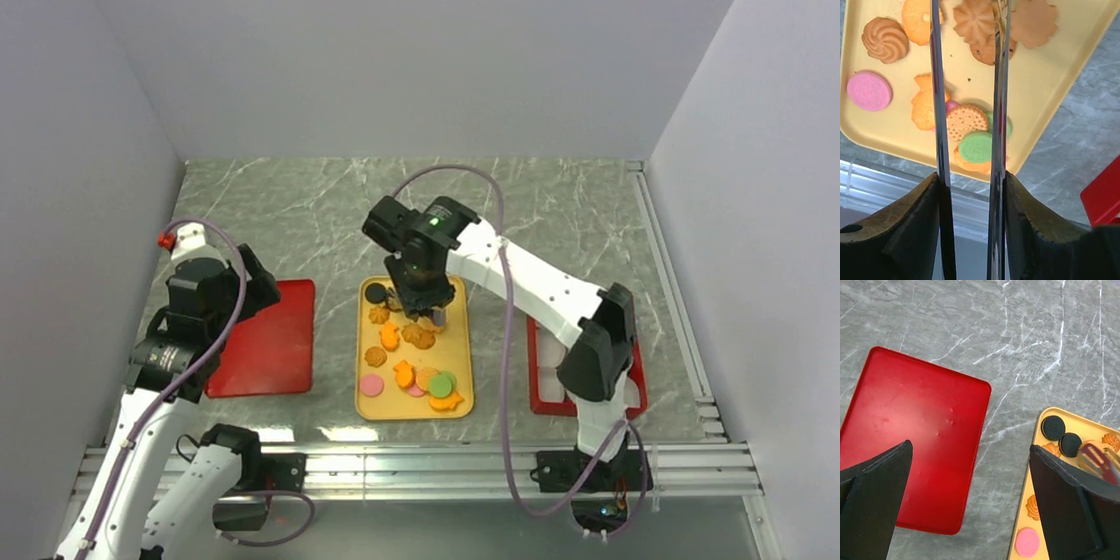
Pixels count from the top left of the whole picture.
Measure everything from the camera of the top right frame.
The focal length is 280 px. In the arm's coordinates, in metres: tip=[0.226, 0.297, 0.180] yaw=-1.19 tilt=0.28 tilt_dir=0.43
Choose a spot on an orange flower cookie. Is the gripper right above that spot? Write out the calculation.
Orange flower cookie: at (973, 17)
Going straight down, the gripper lands at: (980, 74)
Offset right in the image ≈ -0.004 m
Offset up in the image ≈ 0.057 m
Image right, in the arm's axes = (cos(yaw), sin(yaw)) = (cos(-1.19), sin(-1.19)) = (0.372, -0.928)
Image up, in the arm's axes = (-sin(yaw), cos(yaw)) = (0.928, 0.372)
Move = offset right × image right + offset up × image up = -0.004 × (0.372, -0.928) + 0.057 × (0.928, 0.372) = (0.051, 0.025) m
New position = tip + move = (0.226, 0.297) + (0.051, 0.025) = (0.277, 0.322) m
Length of the move = √(0.051² + 0.025²) = 0.057 m
Lined up (within 0.02 m)? 0.057 ≥ 0.02, so no
